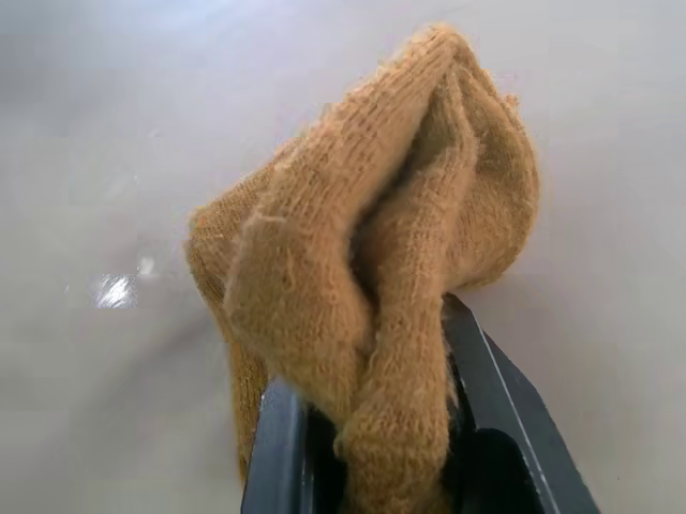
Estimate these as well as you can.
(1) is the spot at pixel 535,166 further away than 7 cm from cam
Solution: yes
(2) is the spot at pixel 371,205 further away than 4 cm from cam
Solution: yes
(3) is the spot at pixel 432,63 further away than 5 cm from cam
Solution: yes
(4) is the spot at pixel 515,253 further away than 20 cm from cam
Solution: no
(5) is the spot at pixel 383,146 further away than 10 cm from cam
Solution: no
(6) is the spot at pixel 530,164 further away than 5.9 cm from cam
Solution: yes
